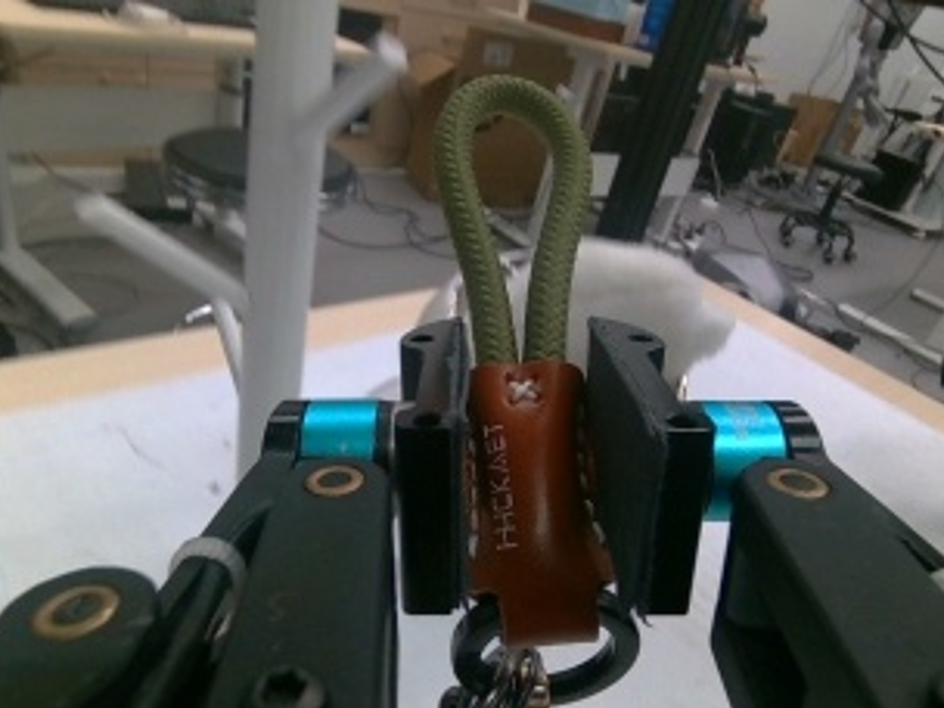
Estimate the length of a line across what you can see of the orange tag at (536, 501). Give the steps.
True span ≈ 3.8 cm
Opposite edges: (529, 365), (545, 644)
Span in the image = √((545 − 529)² + (644 − 365)²) = 279 px
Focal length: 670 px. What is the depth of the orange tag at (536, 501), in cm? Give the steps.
Distance from the camera = focal length × true span ÷ span in the image = 670 × 3.8 ÷ 279 = 9.1 cm
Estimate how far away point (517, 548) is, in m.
0.09
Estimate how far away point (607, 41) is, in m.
2.18
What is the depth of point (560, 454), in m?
0.09
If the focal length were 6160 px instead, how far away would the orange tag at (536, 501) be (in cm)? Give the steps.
Distance from the camera = focal length × true span ÷ span in the image = 6160 × 3.8 ÷ 279 = 83.9 cm
